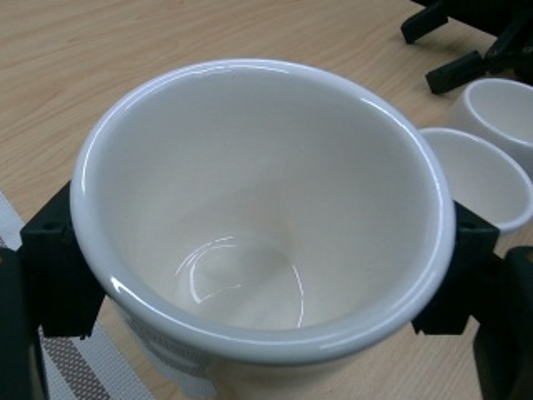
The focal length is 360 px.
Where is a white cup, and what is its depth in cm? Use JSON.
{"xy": [260, 209], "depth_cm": 12.0}
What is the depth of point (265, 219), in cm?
12.2
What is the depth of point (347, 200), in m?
0.100
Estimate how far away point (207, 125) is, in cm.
10.2
